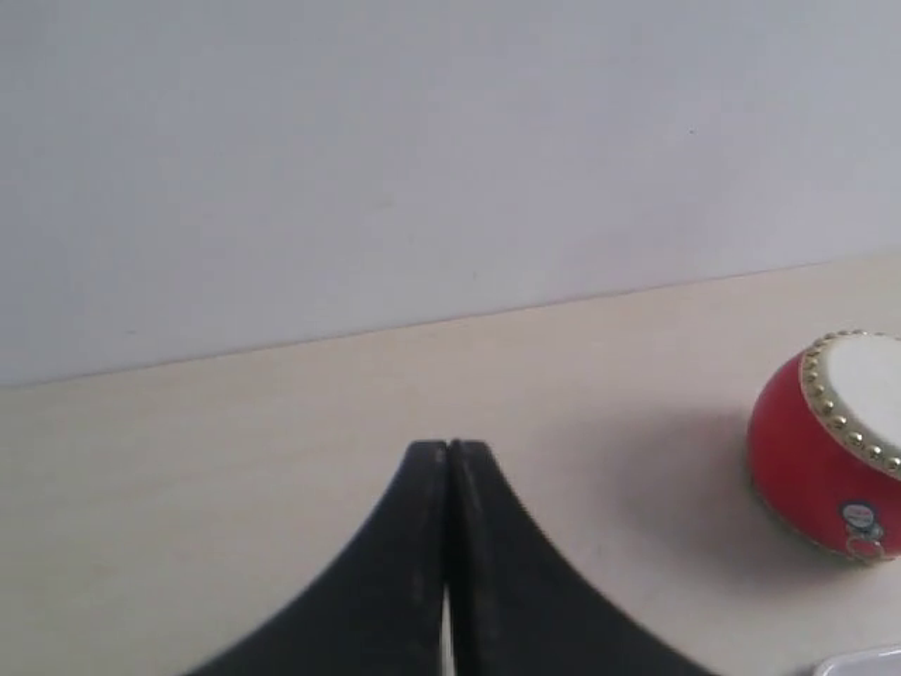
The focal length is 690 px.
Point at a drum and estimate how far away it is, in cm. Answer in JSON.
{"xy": [817, 451], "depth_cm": 43.5}
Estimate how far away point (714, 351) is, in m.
0.61
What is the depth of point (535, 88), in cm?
45.8
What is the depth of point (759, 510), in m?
0.49
